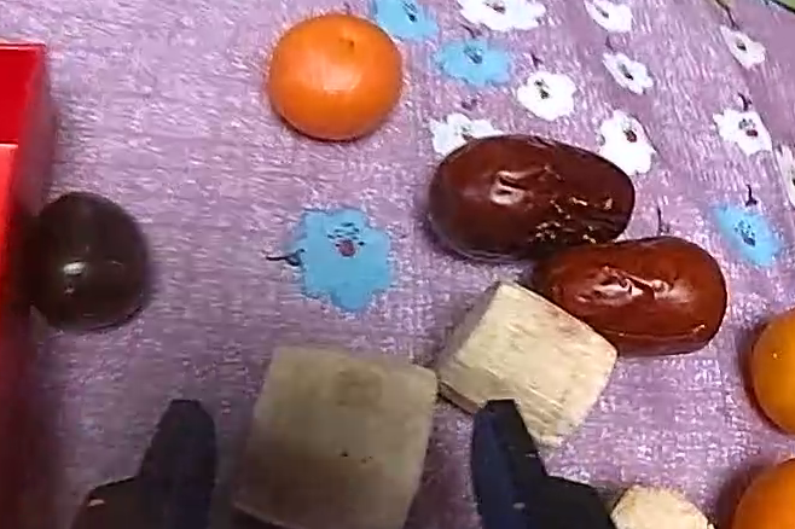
To pass between the dark date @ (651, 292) and the tangerine @ (336, 64) without going around either, which side of the tangerine @ (336, 64) should the fingers skim past, left or right? Answer in JSON.

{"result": "right"}

To have a horizontal scan of the image reach the tangerine @ (336, 64) before the dark date, should it begin at the left or right edge? Answer in JSON.

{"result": "left"}

